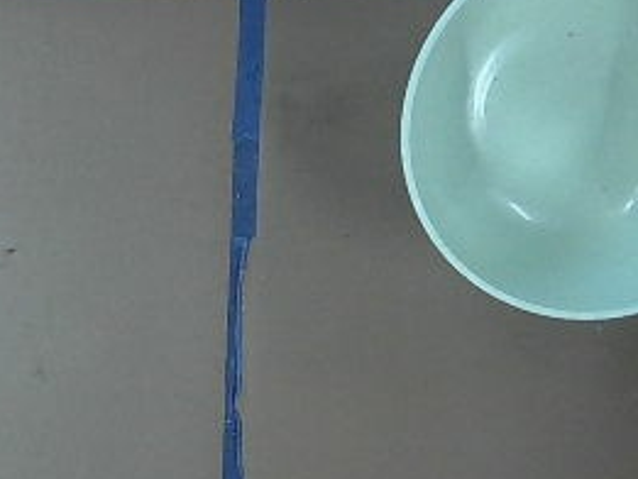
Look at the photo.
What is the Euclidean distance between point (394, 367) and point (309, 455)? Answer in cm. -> Approx. 5.2 centimeters
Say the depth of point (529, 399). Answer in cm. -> Approx. 47.8 centimeters
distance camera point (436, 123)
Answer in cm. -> Approx. 42.4 centimeters
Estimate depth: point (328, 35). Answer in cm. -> Approx. 43.5 centimeters
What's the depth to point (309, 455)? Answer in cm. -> Approx. 47.7 centimeters
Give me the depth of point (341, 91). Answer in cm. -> Approx. 44.1 centimeters
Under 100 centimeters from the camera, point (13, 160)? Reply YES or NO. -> YES
